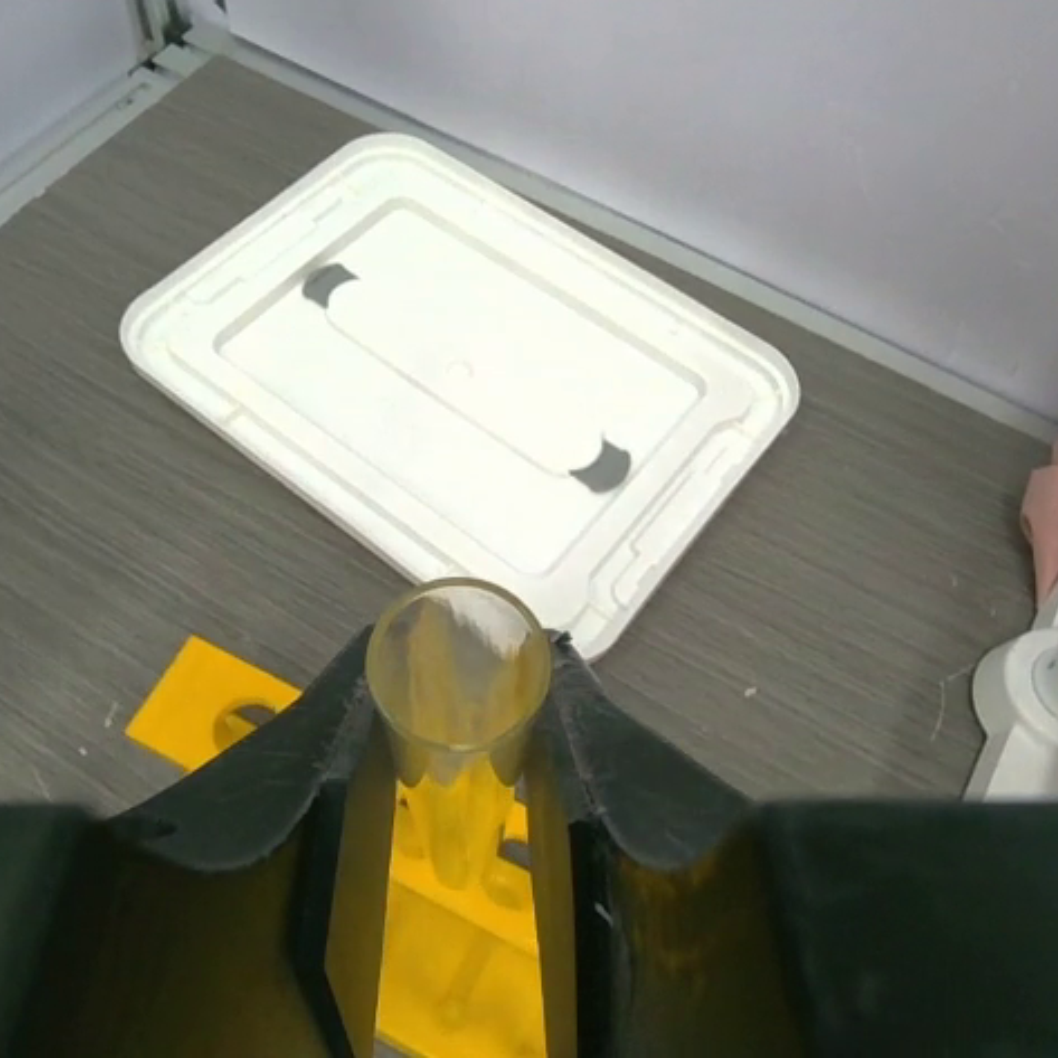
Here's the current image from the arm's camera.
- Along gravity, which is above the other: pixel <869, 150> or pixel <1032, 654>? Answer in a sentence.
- It's pixel <869, 150>.
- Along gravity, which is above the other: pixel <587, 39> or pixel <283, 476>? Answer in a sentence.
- Pixel <587, 39> is higher.
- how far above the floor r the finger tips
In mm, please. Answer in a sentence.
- The drop is 254mm.
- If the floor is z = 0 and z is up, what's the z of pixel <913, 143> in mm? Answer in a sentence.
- It's 102mm up.
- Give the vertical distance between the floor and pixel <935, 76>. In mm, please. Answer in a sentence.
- Its height is 135mm.
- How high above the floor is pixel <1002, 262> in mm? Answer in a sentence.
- It's 63mm up.
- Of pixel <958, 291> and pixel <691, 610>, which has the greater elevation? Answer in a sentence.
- Pixel <958, 291> is higher.
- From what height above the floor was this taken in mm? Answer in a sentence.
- It's 393mm up.
